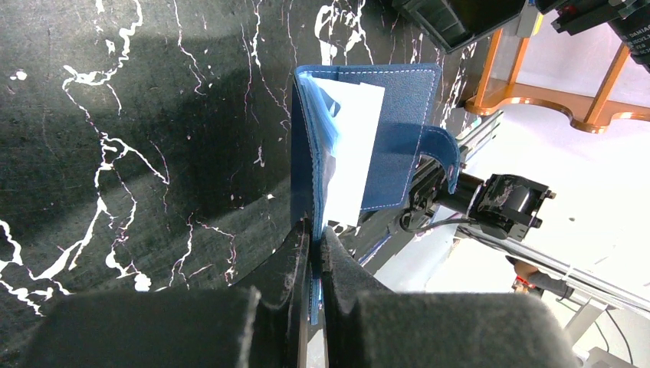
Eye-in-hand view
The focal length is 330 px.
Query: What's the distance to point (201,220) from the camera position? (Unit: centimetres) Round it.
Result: 20 centimetres.
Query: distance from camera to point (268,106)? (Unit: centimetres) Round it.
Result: 21 centimetres.
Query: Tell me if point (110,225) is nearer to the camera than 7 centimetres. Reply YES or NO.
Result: NO.
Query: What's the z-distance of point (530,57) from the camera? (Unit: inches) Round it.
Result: 23 inches.
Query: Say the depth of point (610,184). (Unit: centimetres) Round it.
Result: 62 centimetres.
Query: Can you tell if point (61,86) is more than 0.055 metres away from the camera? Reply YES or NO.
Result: YES.
